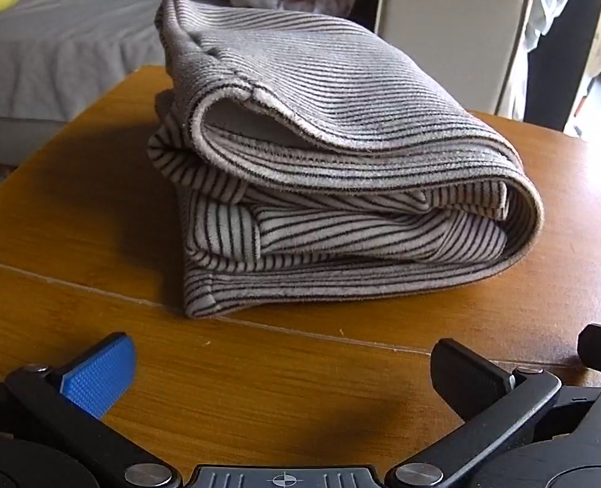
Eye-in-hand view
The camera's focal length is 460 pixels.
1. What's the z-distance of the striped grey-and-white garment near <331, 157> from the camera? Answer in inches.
Roughly 6.2 inches from the viewpoint.
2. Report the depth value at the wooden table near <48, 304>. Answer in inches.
The depth is 6.6 inches.
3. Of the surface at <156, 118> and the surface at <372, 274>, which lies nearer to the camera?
I'd say the surface at <372, 274>.
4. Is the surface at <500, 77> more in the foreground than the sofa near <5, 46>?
yes
